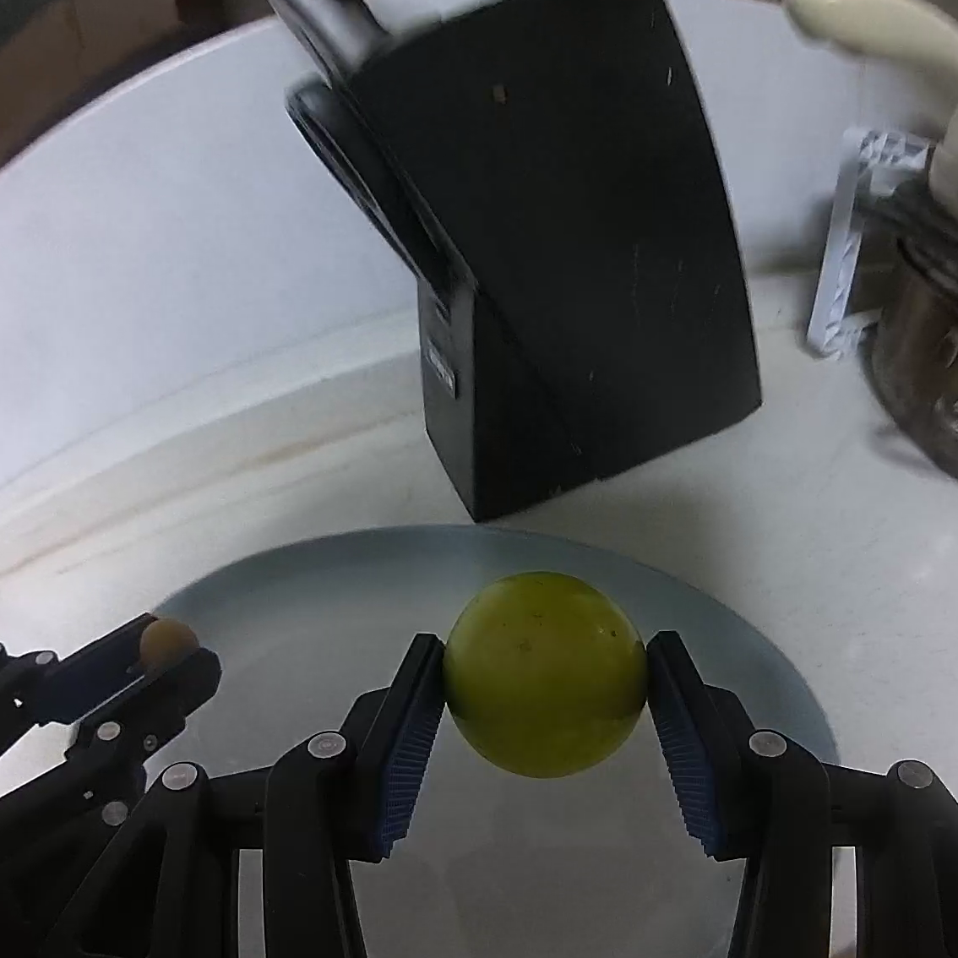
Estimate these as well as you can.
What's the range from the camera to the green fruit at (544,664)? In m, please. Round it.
0.10 meters.

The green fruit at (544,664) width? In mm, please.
42 millimeters.

